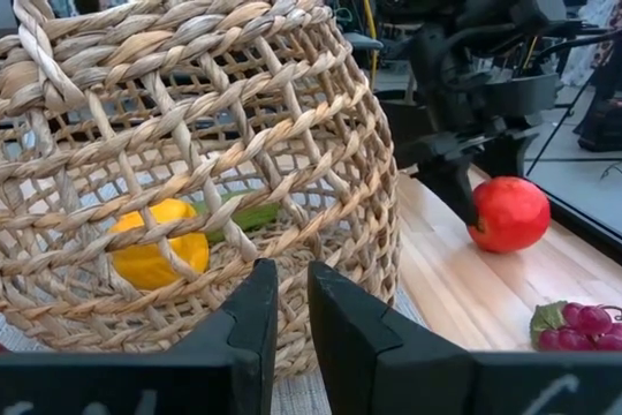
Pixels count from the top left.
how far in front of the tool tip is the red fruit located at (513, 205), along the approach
25.0 cm
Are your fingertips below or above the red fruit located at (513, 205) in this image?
Below
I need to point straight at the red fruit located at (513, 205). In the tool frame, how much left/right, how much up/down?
Right: 23.9 cm and down: 7.2 cm
